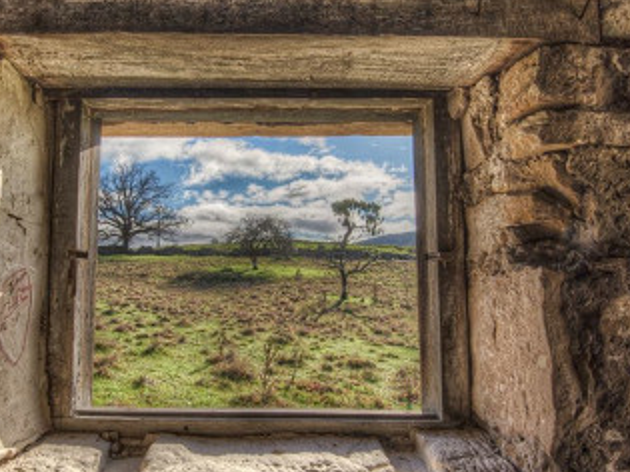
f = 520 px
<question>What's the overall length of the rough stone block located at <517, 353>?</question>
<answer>about 12.4 inches</answer>
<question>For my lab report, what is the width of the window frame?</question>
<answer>about 36.1 inches</answer>
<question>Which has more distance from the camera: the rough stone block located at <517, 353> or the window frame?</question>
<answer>the window frame</answer>
